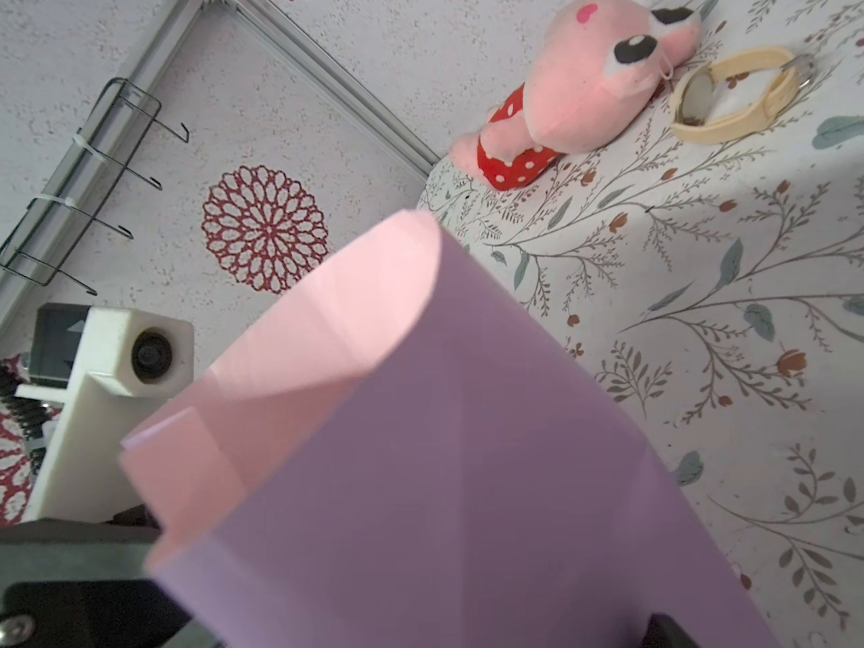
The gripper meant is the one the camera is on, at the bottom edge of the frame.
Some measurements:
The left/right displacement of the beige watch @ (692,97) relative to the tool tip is 5 inches right.
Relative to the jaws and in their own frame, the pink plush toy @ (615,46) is 4 inches right, 5 inches up and 12 inches forward.
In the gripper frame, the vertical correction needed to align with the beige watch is 4 inches up.
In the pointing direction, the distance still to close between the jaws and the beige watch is 10 inches.
